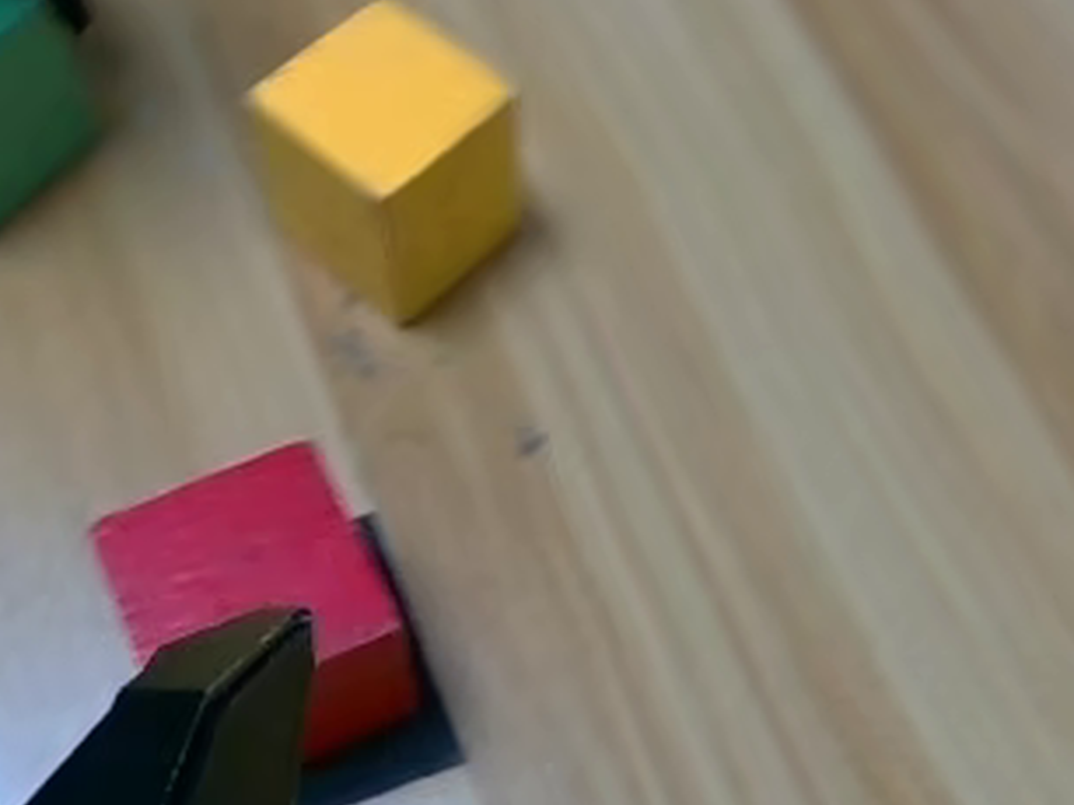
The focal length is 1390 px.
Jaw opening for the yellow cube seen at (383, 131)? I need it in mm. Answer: My estimate is 55 millimetres.
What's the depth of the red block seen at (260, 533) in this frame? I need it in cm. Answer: It's 22.8 centimetres away.
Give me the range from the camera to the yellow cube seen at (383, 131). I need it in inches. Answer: Roughly 10.6 inches from the viewpoint.
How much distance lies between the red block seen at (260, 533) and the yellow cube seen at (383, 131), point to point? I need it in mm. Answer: Straight line: 92 millimetres.
